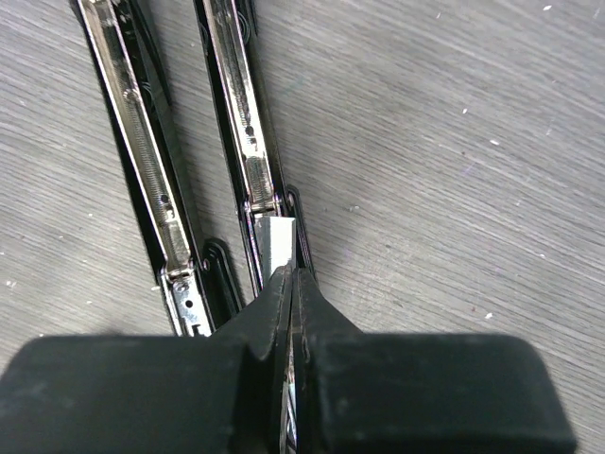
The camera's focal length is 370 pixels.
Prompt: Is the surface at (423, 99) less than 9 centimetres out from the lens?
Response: No

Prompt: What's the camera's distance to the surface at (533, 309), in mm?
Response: The surface at (533, 309) sits about 197 millimetres away.

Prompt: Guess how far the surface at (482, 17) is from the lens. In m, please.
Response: 0.17 metres, roughly.

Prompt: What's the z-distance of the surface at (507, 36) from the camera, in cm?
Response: I'd estimate 17 centimetres.

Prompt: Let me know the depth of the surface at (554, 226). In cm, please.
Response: Estimated at 19 centimetres.

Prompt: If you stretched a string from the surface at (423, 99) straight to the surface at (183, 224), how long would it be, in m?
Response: About 0.13 metres apart.

